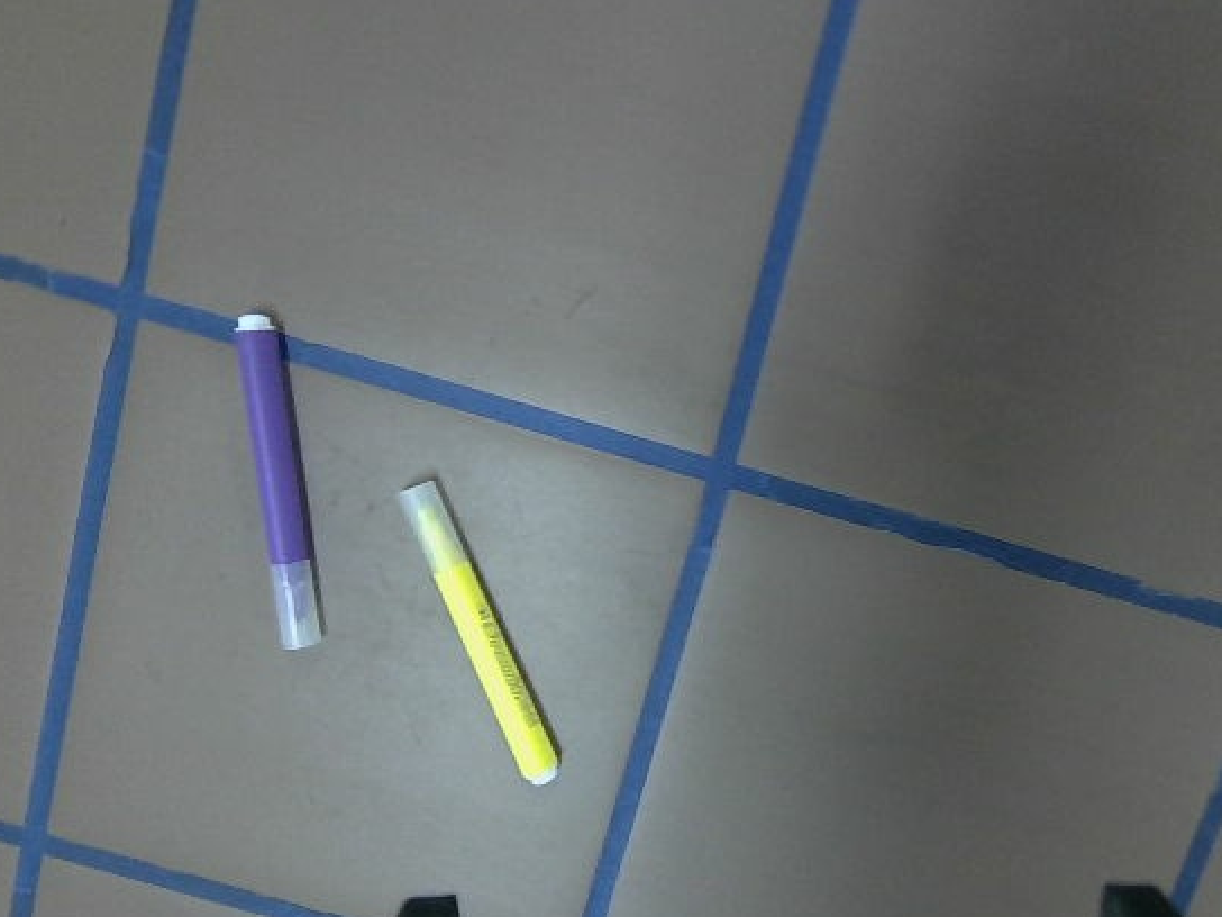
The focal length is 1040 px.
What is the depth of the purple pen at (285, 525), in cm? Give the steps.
Real span ≈ 13.3 cm
Edges: (254, 316), (304, 645)
Span in pixels = sqrt((304 - 254)^2 + (645 - 316)^2) = 333 px
Depth = focal length * real span / span in pixels = 1040 * 13.3 / 333 = 41.5 cm
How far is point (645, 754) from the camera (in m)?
0.442
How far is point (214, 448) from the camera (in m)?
0.421
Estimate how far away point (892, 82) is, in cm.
39.3
